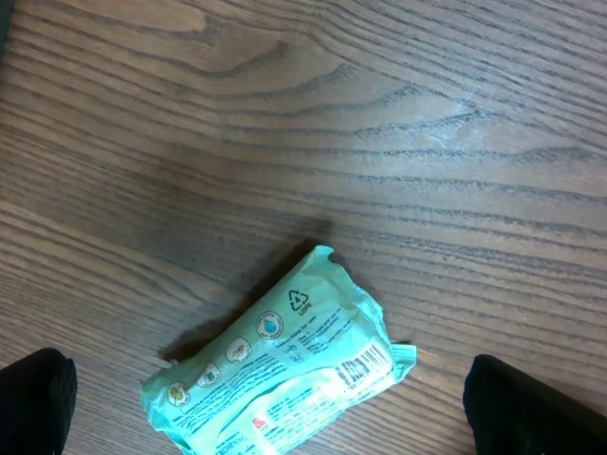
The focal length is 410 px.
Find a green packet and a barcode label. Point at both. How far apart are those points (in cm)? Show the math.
Green packet: at (304, 358), depth ≈ 19.3 cm
Barcode label: at (368, 367), depth ≈ 19.7 cm
Gap in the image plane ≈ 3.2 cm
Depth gap = 19.7 - 19.3 = 0.4 cm
Straight-line distance = sqrt(gap in the image plane^2 + depth gap^2) = sqrt(3.2^2 + 0.4^2) = 3.2 cm
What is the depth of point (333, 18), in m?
0.19
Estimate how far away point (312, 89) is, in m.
0.19
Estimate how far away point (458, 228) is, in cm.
19.9
